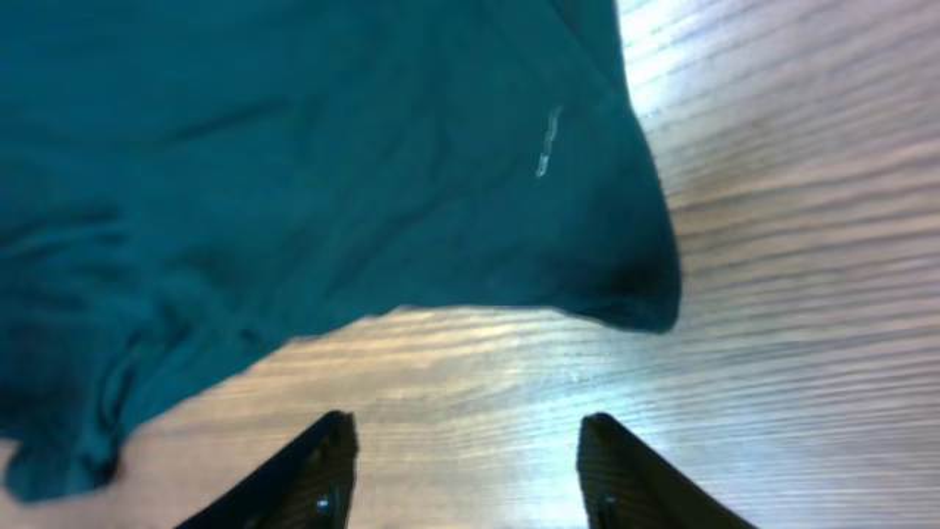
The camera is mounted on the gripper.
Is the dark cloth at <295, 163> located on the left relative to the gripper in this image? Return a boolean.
true
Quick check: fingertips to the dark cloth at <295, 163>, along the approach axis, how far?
183 mm
